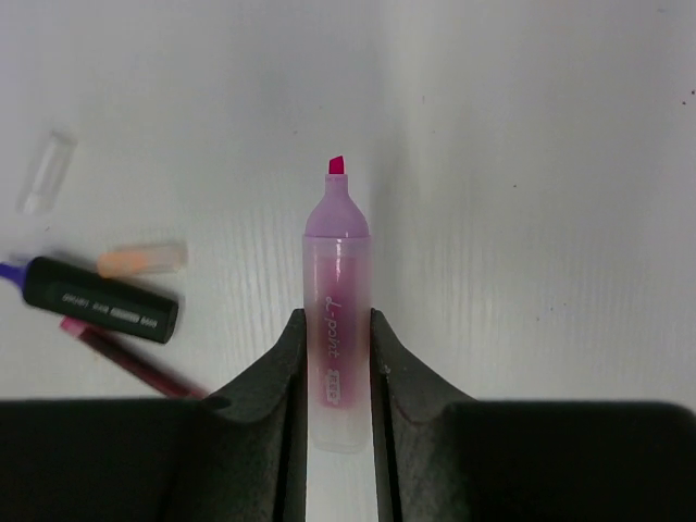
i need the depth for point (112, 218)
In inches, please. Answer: 8
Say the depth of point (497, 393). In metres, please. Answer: 0.21
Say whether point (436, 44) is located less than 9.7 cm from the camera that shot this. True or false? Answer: false
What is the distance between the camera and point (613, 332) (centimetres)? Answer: 20
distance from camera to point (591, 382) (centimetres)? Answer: 20
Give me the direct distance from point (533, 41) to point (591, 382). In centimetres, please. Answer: 16
